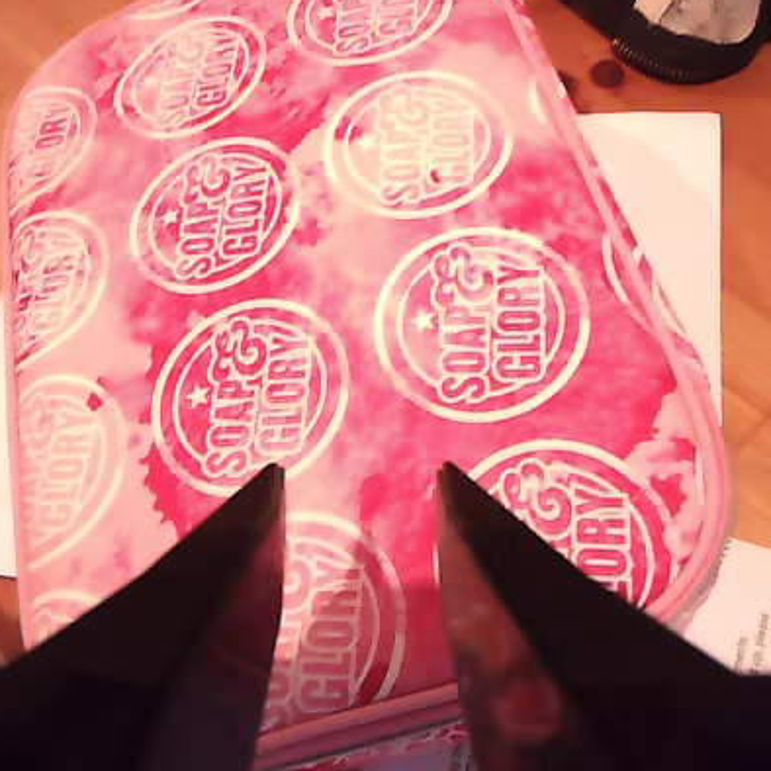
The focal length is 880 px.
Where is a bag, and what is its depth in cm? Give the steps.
Location: (353, 265)
Endpoints: (13, 464), (627, 224)
Size in the image = sqrt((627 - 13)^2 + (464 - 224)^2) = 659 px
Actual size: about 18.0 cm
Distance from the camera = focal length * actual size / size in the image = 880 * 18.0 / 659 = 24.0 cm
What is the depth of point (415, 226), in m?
0.25
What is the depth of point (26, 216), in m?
0.28
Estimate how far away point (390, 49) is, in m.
0.28
